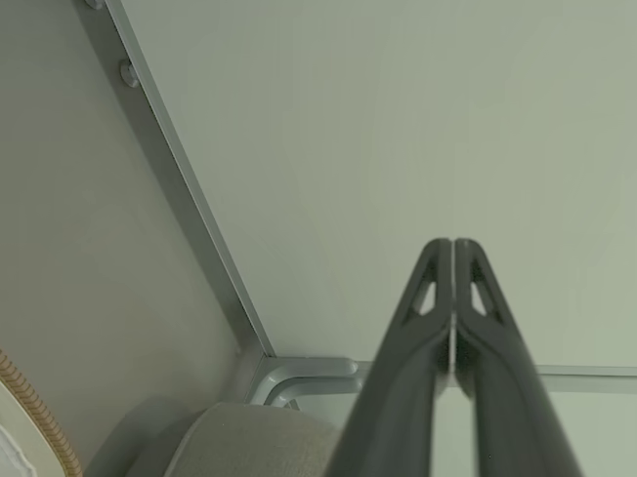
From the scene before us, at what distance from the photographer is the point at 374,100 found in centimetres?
59.4

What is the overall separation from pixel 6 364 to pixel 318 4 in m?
0.447

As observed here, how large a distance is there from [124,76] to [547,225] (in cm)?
63.5

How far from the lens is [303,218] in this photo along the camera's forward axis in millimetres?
749

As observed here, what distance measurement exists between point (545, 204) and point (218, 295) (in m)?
0.619

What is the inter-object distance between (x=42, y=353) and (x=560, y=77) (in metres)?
0.680

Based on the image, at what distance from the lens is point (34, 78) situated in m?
0.617

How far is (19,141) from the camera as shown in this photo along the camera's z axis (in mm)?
603

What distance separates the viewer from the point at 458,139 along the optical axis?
1.936ft

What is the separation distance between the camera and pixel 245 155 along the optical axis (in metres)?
0.707

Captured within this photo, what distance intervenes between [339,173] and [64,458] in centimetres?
43.0

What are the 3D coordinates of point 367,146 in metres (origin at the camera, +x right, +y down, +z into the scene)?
(0.068, -0.125, 0.639)

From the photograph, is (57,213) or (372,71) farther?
(57,213)

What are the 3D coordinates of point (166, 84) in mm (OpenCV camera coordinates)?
(-190, -202, 672)

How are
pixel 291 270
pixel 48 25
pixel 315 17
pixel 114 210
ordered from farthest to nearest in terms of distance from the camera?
pixel 291 270
pixel 114 210
pixel 48 25
pixel 315 17

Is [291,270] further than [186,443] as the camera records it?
Yes

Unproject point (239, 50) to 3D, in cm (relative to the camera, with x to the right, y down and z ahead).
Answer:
(-9.1, -23.1, 60.9)

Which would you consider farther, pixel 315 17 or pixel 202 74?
pixel 202 74

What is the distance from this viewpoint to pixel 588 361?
30.18 inches

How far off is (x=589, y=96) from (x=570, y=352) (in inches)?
18.88

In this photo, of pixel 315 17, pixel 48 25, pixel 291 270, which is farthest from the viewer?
pixel 291 270

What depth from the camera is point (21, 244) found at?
60.9 centimetres

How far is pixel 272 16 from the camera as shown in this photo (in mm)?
569
